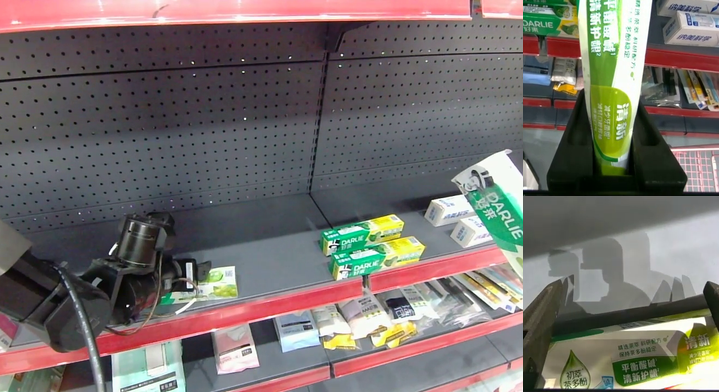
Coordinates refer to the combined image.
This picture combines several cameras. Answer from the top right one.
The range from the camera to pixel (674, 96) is 81.4 centimeters.
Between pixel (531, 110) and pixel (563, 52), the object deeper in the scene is pixel (531, 110).
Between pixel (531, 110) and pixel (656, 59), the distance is 89.2 centimeters.
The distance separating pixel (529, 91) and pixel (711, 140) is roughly 126.9 centimeters.
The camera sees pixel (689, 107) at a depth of 85.3 centimeters.
